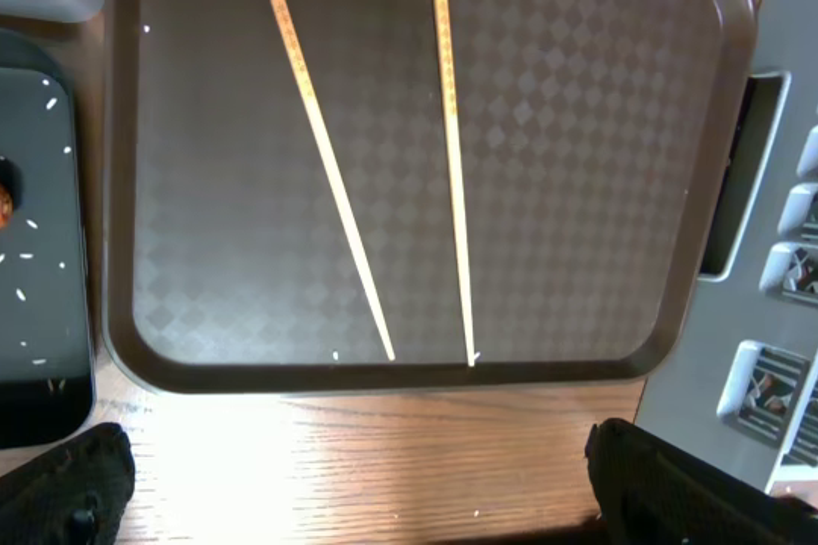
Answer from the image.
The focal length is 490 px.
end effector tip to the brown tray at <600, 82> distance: 12.9 inches
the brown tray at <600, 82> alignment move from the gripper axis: right by 6.4 inches / up by 1.7 inches
